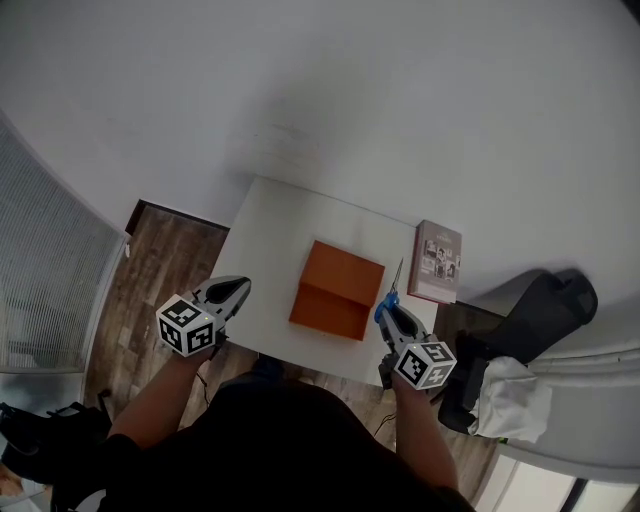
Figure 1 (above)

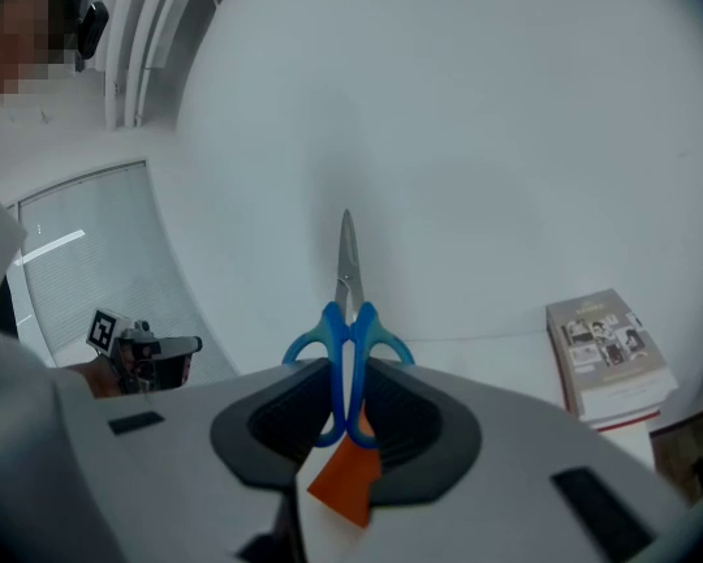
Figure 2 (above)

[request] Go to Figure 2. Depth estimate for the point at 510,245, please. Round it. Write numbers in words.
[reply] thirty-four centimetres
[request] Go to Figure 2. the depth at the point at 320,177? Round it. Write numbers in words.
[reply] fifty-two centimetres
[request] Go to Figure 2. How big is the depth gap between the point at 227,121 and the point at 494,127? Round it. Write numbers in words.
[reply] thirty-eight centimetres
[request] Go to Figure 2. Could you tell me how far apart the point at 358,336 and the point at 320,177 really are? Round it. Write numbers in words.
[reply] fifty-three centimetres
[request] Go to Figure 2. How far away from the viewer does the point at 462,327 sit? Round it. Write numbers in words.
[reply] forty-nine centimetres
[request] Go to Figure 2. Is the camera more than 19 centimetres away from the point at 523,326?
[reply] yes
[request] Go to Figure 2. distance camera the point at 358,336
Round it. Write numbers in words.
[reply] eleven centimetres
